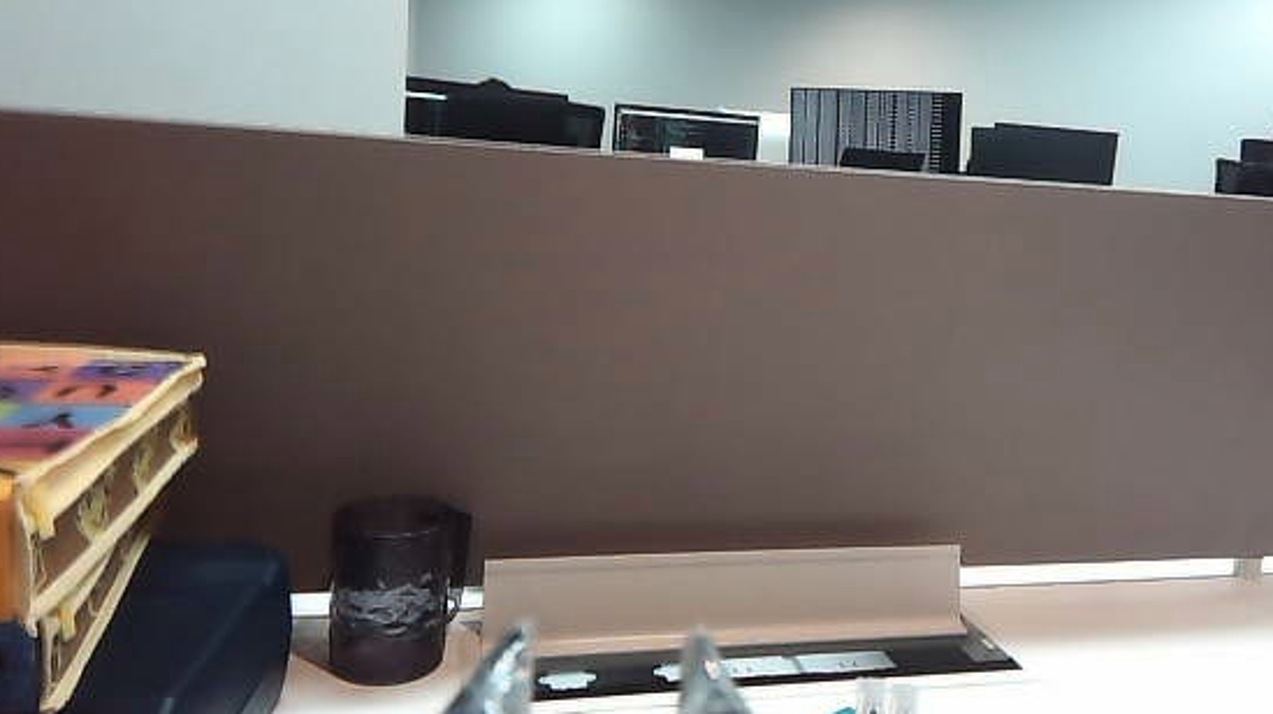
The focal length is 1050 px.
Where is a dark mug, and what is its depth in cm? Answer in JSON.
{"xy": [397, 543], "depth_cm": 66.8}
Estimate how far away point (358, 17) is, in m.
2.34
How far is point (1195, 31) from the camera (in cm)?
507.7
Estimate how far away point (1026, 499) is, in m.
0.88
